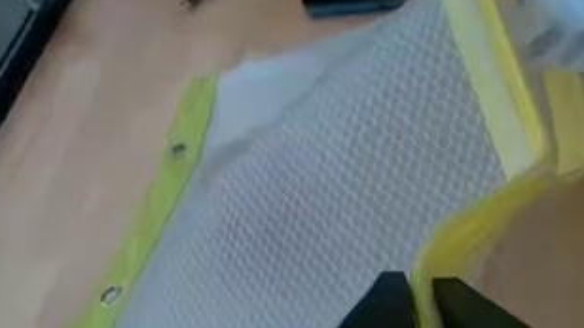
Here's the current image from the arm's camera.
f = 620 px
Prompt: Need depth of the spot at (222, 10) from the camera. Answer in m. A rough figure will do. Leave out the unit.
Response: 0.47

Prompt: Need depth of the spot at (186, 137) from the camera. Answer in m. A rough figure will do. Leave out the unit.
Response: 0.40

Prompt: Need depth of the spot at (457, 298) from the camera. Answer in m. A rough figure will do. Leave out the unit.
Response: 0.09

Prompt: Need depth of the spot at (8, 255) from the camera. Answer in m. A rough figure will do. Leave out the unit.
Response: 0.41

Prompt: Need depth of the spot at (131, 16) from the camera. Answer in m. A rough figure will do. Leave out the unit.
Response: 0.52

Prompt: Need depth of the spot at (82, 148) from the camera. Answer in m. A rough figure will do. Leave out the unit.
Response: 0.44

